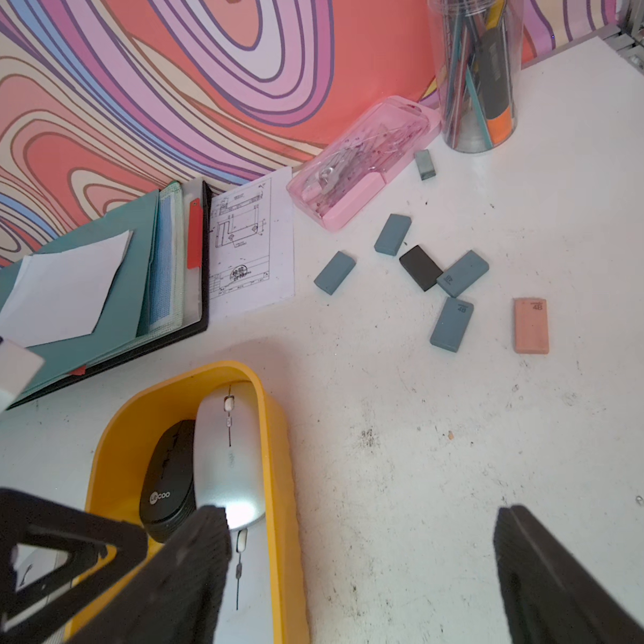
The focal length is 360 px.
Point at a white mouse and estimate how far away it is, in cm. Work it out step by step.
Position in the image: (226, 437)
Endpoints: (193, 459), (261, 454)
Size in the image = √((261 - 193)² + (459 - 454)²) = 68 px
Physical size ≈ 5.6 cm
Distance = focal length · physical size / size in the image = 360 · 5.6 / 68 = 29.6 cm
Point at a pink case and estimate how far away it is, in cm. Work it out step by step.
Position in the image: (337, 182)
Endpoints: (306, 212), (418, 104)
Size in the image = √((418 - 306)² + (212 - 104)²) = 156 px
Physical size ≈ 20.3 cm
Distance = focal length · physical size / size in the image = 360 · 20.3 / 156 = 46.8 cm
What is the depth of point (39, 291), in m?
0.49
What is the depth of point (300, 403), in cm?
35.4
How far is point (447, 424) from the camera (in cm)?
30.5
